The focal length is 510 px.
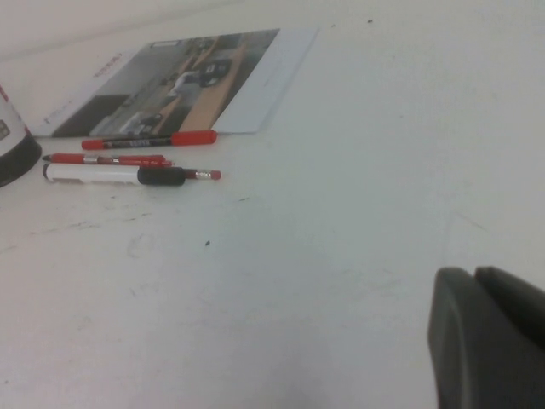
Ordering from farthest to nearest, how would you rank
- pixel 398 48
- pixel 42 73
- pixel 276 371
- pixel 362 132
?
pixel 42 73 → pixel 398 48 → pixel 362 132 → pixel 276 371

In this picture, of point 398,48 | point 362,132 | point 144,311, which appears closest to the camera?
point 144,311

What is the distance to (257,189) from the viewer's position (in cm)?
38.8

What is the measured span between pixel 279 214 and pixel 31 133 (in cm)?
34.4

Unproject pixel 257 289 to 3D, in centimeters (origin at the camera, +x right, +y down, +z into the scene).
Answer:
(-0.4, 4.5, 31.2)

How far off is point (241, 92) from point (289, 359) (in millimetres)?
318

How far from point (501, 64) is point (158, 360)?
36.1 centimetres

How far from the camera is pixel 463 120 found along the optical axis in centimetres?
38.8

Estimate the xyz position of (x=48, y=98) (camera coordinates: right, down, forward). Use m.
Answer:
(-0.264, -0.143, 0.631)

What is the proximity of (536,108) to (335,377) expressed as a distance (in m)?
0.26

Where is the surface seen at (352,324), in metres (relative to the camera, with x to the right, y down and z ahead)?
(0.047, 0.058, 0.276)

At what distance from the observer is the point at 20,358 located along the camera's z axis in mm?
318

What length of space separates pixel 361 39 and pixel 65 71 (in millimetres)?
396

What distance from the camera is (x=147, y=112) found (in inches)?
20.93

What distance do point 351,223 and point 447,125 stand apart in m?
0.12

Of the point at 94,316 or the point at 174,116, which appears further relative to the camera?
the point at 174,116

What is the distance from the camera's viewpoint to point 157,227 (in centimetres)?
38.3

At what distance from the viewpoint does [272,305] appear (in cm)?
29.9

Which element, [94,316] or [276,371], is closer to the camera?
[276,371]

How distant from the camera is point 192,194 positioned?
40.4cm

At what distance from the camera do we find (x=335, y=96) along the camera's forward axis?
0.46m

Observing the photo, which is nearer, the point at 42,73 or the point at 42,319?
the point at 42,319

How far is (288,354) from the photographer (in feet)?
0.89
